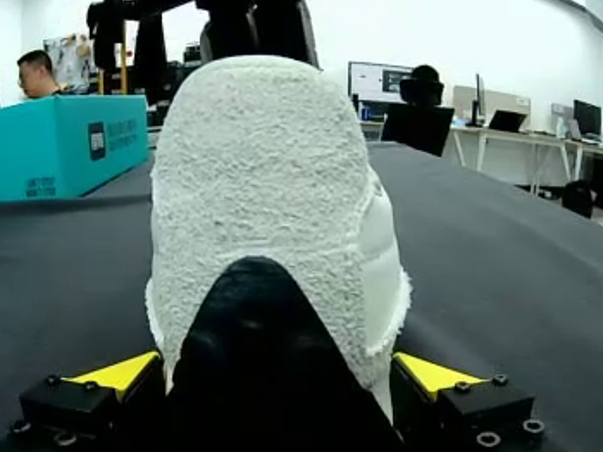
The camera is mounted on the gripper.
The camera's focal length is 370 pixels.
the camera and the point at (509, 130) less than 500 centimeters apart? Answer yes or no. Yes.
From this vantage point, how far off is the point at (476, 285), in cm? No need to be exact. 22 centimeters.
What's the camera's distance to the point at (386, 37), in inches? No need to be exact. 116 inches.
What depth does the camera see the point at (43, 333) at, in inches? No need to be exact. 6 inches.
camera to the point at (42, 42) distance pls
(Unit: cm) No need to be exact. 261 centimeters.
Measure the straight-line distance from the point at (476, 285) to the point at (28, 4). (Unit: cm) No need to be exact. 435 centimeters.
